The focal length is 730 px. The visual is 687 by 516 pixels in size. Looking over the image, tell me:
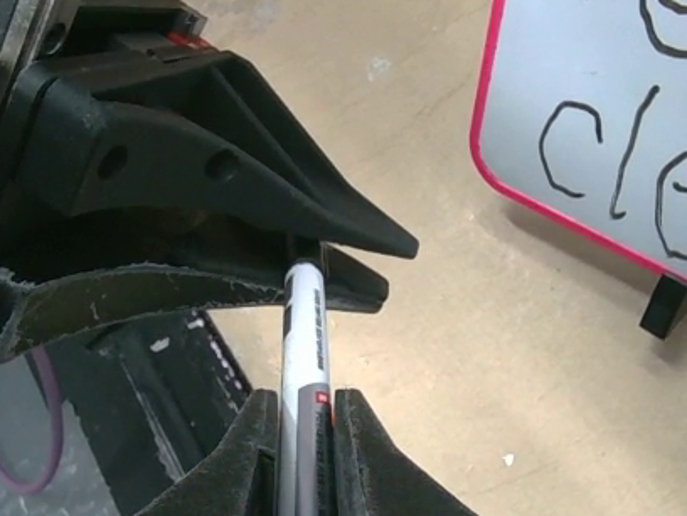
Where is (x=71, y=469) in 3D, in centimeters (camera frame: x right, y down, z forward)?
(-17.8, 13.8, 46.1)

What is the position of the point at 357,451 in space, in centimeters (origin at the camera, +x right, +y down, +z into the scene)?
(0.2, 2.8, 10.2)

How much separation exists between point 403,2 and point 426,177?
12.5 cm

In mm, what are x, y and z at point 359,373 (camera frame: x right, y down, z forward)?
(9, 65, 408)

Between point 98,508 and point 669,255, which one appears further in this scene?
point 98,508

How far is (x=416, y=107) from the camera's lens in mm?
452

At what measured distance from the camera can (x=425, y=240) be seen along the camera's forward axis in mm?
419

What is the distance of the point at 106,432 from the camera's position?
0.457m

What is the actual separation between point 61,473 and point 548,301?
0.325 m

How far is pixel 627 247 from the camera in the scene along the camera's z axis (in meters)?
0.341

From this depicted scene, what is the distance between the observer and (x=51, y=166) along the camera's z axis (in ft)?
0.441

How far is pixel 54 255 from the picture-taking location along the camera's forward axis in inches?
6.03

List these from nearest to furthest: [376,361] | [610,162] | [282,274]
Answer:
[282,274]
[610,162]
[376,361]

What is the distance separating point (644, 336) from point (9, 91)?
1.016ft

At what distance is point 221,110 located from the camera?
0.194 meters

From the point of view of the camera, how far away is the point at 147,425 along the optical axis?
1.466ft

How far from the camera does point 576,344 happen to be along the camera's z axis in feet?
1.204

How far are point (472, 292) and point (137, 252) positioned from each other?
258mm

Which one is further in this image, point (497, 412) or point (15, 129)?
point (497, 412)

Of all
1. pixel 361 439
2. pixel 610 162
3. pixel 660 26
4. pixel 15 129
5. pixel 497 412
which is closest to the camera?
pixel 361 439

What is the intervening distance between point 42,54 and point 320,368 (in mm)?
79

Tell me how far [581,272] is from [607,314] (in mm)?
26

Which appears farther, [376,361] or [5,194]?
[376,361]
